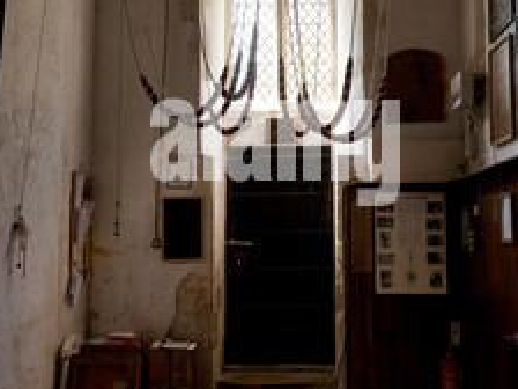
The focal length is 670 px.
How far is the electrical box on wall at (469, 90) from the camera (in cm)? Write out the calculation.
Edges: (467, 72), (468, 109)
Actual size ≈ 28.1 cm
Size in pixels = √((468 - 467)² + (109 - 72)²) = 37 px
Depth = focal length × actual size / size in pixels = 670 × 28.1 / 37 = 508.8 cm
